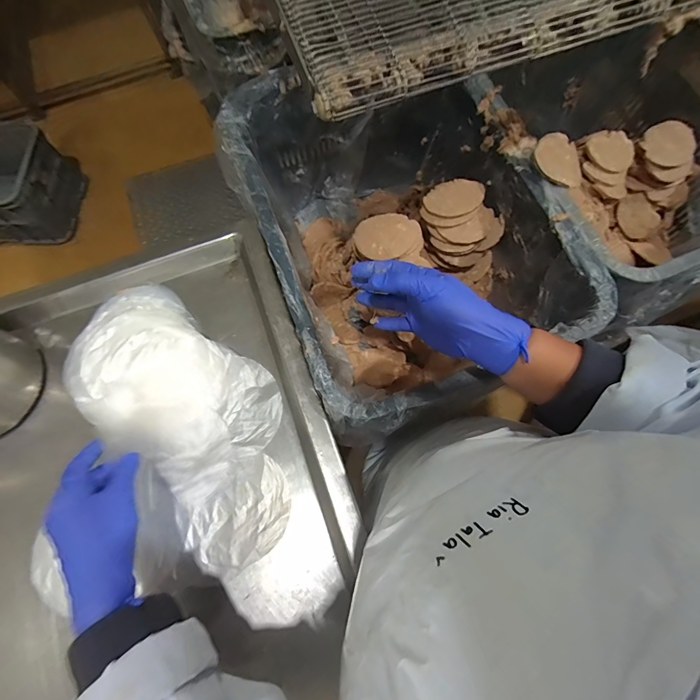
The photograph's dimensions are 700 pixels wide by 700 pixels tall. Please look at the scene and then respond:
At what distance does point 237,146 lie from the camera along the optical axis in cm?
49.8

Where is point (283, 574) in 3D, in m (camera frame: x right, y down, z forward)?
(-0.071, 0.239, 0.387)

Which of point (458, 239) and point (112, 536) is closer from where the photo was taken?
point (112, 536)

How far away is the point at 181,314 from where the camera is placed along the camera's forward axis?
1.503 feet

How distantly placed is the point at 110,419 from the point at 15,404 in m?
0.137

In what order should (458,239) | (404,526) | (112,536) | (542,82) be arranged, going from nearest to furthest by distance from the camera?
(404,526)
(112,536)
(458,239)
(542,82)

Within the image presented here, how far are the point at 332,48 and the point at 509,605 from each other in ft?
1.364

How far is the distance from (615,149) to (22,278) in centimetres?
183.0

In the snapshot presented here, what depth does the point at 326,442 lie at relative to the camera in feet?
1.348

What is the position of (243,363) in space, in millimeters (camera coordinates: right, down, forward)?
(-128, 16, 438)

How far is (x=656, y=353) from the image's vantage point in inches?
11.96

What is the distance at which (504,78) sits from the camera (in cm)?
69.3

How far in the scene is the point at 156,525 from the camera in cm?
39.4

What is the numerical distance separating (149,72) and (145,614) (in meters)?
2.197

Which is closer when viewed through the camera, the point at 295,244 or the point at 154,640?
the point at 154,640

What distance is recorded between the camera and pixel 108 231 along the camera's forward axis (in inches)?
59.98

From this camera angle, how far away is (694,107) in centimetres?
59.8

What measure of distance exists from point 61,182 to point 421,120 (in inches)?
58.88

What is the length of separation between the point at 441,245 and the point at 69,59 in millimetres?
2086

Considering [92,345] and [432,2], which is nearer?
[432,2]

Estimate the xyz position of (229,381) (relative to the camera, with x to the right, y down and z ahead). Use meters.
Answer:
(-0.145, 0.038, 0.434)

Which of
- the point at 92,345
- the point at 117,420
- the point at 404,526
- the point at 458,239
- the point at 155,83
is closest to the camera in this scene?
the point at 404,526

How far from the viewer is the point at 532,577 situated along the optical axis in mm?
165
